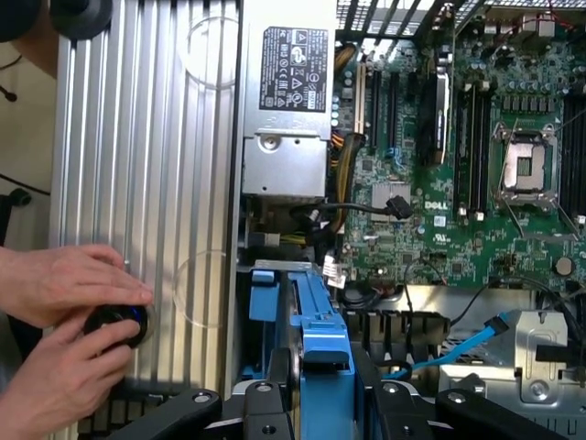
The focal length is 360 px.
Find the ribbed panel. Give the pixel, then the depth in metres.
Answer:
(146, 164), 0.447 metres

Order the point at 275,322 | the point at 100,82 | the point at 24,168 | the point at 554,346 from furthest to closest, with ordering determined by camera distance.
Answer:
1. the point at 24,168
2. the point at 100,82
3. the point at 554,346
4. the point at 275,322

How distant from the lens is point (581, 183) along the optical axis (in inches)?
16.36

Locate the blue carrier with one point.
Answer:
(320, 343)

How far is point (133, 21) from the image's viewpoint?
1.470ft

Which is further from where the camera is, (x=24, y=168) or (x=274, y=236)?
(x=24, y=168)

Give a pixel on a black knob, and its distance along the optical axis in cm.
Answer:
[114, 323], 39.2 cm

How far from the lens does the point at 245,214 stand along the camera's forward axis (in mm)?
296

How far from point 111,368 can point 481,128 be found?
48.4 centimetres

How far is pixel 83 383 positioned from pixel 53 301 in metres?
0.086

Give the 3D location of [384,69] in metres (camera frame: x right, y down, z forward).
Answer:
(0.108, -0.183, 0.422)

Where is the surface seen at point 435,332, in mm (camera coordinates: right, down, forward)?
(137, 104, 345)

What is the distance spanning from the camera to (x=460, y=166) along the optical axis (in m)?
0.415

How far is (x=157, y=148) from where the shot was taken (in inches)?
17.60

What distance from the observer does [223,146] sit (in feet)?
1.466

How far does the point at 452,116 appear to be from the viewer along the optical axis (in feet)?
1.365

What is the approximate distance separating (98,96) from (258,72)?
0.928 ft

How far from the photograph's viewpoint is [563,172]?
0.418m

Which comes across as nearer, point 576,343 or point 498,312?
point 576,343

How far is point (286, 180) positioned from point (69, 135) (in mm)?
335
